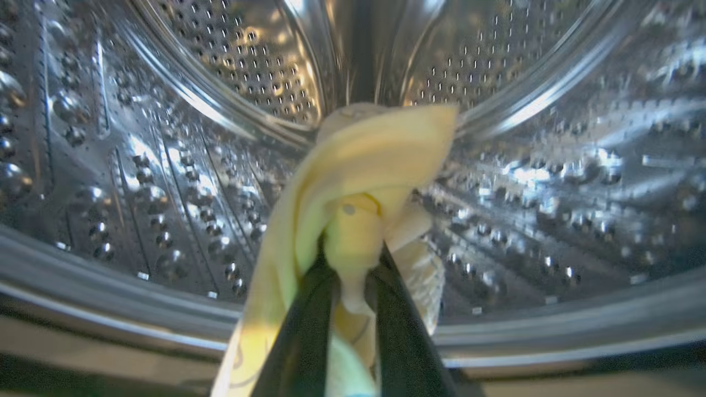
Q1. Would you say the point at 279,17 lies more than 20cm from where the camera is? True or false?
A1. True.

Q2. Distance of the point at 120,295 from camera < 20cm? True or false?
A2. True.

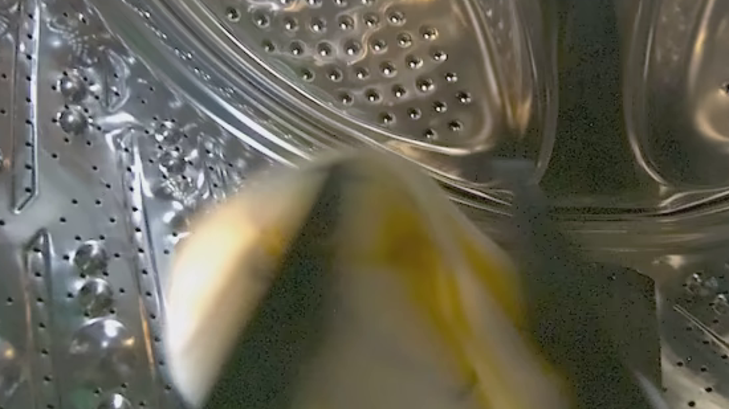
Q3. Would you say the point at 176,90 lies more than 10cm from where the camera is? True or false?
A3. True.

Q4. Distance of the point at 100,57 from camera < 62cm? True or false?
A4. True.

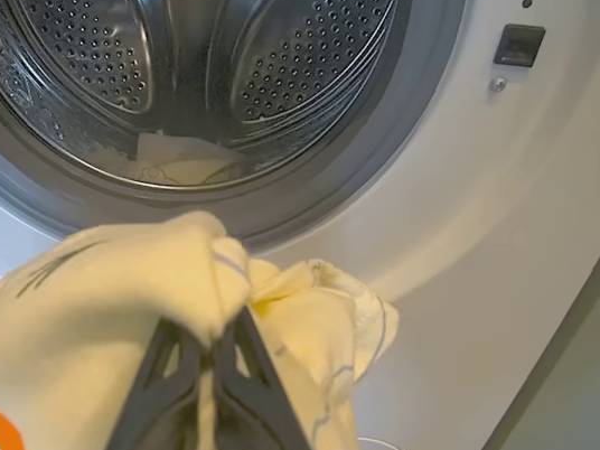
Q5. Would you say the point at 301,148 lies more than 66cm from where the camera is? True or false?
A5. False.

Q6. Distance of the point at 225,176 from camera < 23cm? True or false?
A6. False.

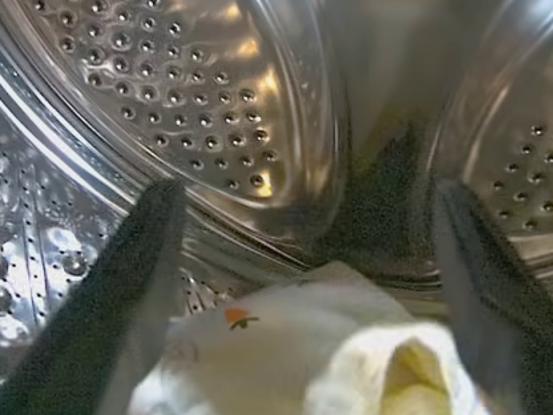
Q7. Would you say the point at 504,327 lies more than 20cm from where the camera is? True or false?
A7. False.

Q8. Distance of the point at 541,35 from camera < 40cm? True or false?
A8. True.

